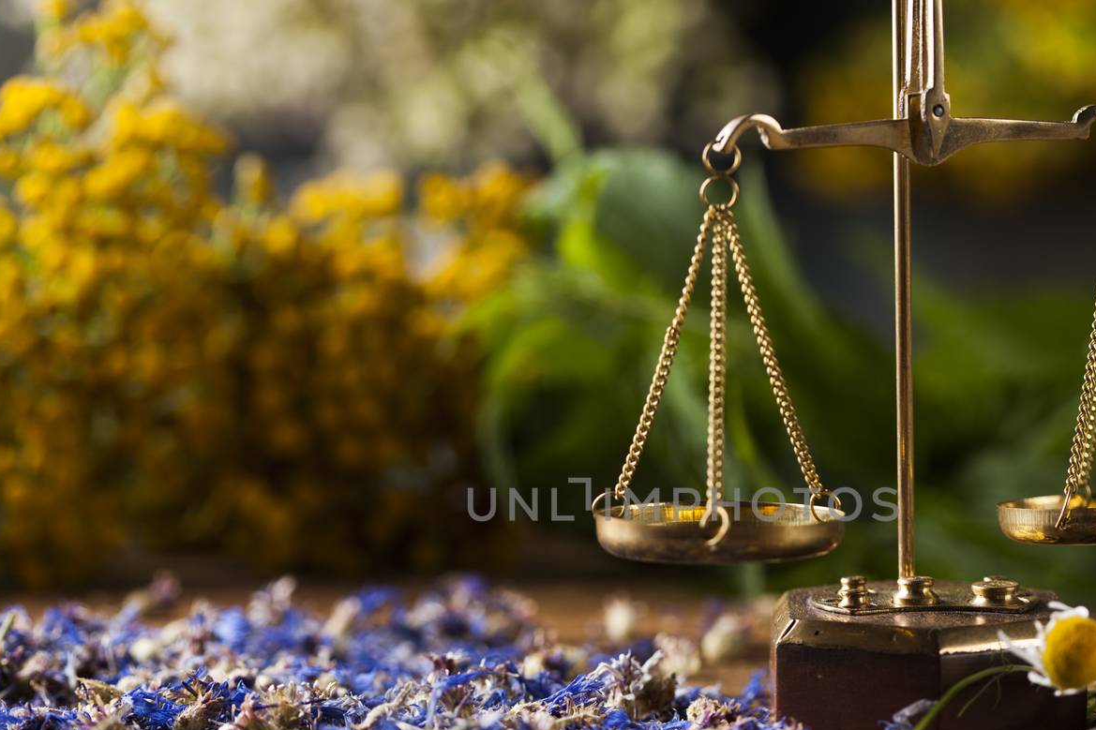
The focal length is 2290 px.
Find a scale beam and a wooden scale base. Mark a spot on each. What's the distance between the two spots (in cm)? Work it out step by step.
Scale beam: pixel (912, 134), depth: about 33.9 cm
Wooden scale base: pixel (917, 667), depth: about 32.6 cm
Difference across the image: about 7.8 cm
Depth difference = 33.9 - 32.6 = 1.3 cm
Distance = sqrt(difference across the image^2 + depth difference^2) = sqrt(7.8^2 + 1.3^2) = 7.9 cm
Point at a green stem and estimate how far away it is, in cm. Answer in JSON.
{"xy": [950, 697], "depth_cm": 32.5}
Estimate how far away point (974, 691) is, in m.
0.330
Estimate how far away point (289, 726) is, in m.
0.335
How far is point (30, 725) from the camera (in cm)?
34.0
